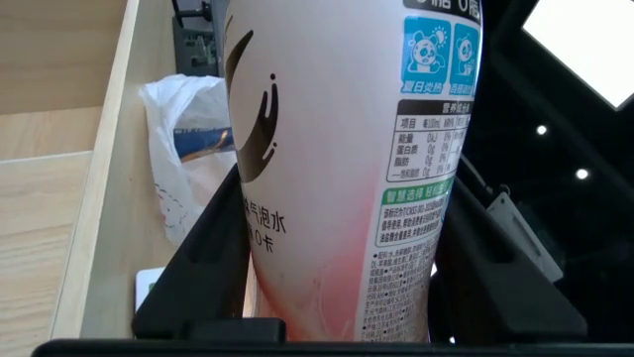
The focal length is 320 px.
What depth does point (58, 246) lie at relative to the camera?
0.916ft
